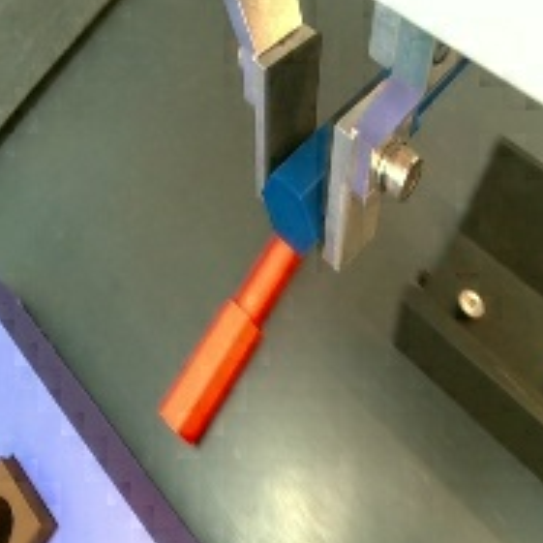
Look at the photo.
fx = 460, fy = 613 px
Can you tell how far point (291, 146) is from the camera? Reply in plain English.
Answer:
It's about 156 mm away.
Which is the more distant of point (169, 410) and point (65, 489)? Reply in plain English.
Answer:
I think point (169, 410).
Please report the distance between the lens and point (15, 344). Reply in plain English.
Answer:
Maybe 207 mm.
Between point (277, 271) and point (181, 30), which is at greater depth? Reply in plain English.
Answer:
My answer is point (181, 30).
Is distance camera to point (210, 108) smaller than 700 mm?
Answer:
yes
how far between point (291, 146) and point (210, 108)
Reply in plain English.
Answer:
Just about 158 mm.
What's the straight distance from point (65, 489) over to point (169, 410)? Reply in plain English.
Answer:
About 53 mm, straight-line.
